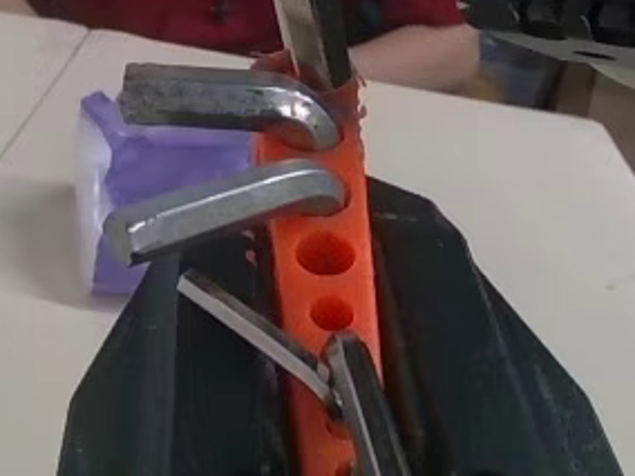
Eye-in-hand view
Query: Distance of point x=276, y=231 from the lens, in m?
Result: Its depth is about 0.072 m.
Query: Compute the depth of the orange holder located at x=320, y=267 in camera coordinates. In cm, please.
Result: That's 7.5 cm.
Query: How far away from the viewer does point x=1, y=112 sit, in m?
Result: Depth: 0.478 m.
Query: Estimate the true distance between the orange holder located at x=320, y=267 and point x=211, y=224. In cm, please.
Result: I'd say 1.1 cm.
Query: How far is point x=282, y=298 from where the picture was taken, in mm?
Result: It's about 71 mm away.
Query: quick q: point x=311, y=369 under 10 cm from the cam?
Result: yes
